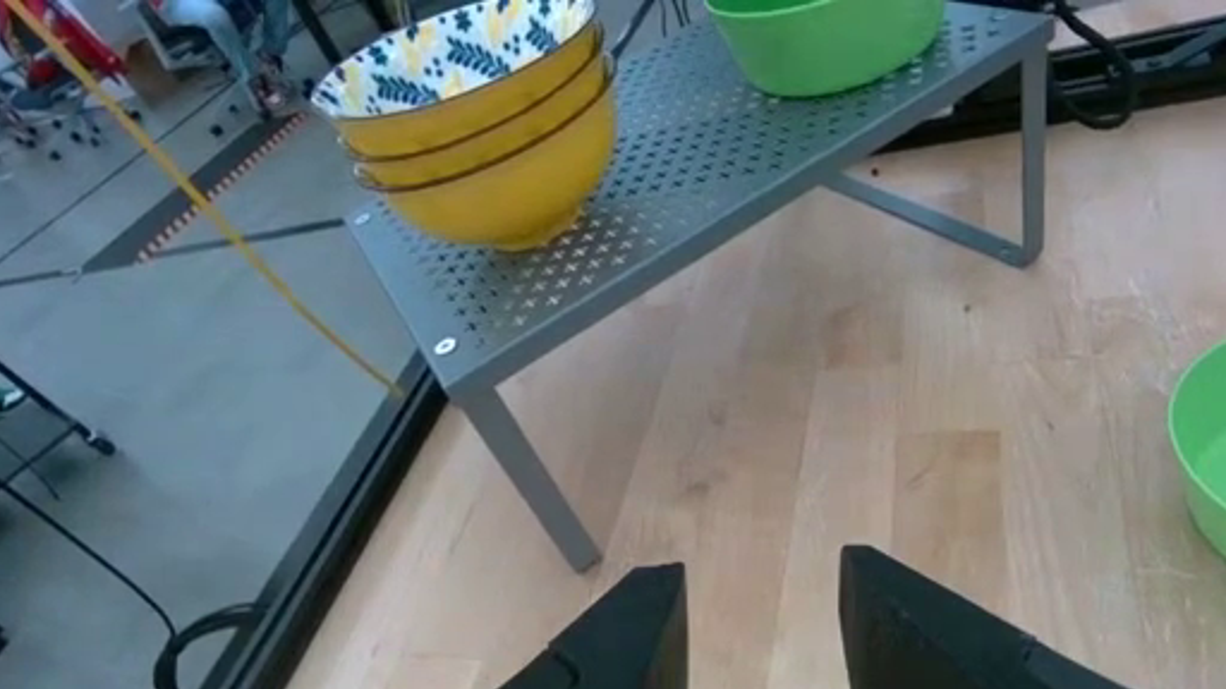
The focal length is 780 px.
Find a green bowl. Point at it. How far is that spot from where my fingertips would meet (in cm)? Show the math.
Where the fingertips would meet: pixel (753, 574), depth ≈ 11.0 cm
Green bowl: pixel (815, 46), depth ≈ 33.0 cm
Forward = object depth − fingertip depth = 33.0 − 11.0 = 22.0 cm
Right of the fingertips ≈ 4.7 cm
Down from the fingertips ≈ -18.7 cm
Straight-line distance = √(forward² + right² + down²) = √(22.0² + 4.7² + (-18.7)²) = 29.3 cm
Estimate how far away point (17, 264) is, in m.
3.63
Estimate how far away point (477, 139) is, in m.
0.28
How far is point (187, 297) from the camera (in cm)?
288.5
